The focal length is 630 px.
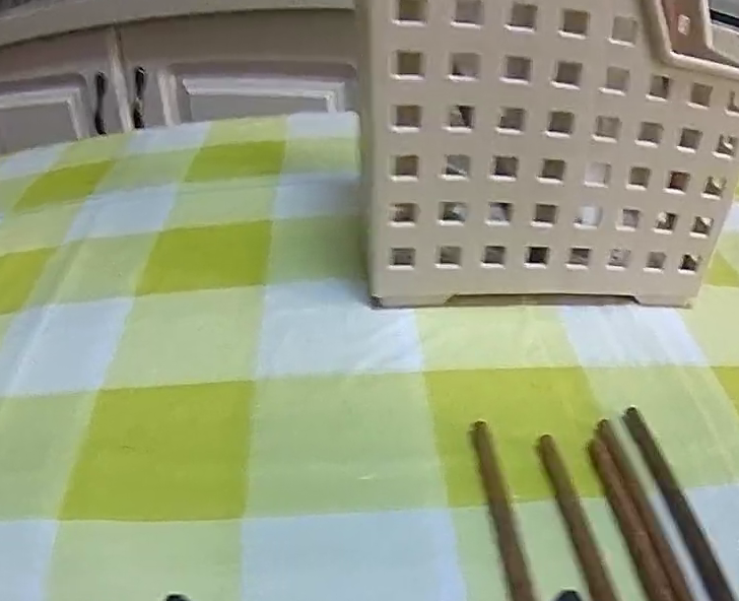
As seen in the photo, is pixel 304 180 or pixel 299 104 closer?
pixel 304 180

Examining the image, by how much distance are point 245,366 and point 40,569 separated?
0.318 feet

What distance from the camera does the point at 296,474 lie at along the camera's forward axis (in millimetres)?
174

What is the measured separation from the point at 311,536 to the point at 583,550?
0.240 ft

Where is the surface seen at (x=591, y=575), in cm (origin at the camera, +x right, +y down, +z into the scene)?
(5.8, 6.9, 14.3)

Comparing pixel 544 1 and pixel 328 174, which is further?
pixel 328 174

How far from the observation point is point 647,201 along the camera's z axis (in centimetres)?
21.6

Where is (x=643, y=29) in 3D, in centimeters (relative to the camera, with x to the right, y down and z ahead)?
(8.5, -9.2, 17.6)

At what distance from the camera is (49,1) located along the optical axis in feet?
2.64

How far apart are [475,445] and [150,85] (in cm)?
68.8

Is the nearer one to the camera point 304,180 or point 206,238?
point 206,238

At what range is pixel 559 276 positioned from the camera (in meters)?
0.23

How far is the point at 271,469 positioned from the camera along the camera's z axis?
0.576 ft

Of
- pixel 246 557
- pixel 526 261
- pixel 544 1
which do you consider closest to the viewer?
pixel 246 557

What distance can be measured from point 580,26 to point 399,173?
0.256 ft

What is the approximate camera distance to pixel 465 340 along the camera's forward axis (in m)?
0.23

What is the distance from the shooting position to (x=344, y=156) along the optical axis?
36.9cm

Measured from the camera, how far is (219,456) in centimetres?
18.0

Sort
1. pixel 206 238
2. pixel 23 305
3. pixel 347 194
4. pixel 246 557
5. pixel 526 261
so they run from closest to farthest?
1. pixel 246 557
2. pixel 526 261
3. pixel 23 305
4. pixel 206 238
5. pixel 347 194

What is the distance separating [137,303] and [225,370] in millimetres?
63

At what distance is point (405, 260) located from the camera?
23.0 centimetres

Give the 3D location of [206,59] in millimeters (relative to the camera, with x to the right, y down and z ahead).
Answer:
(-183, -286, 673)

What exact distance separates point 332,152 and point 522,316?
0.609ft
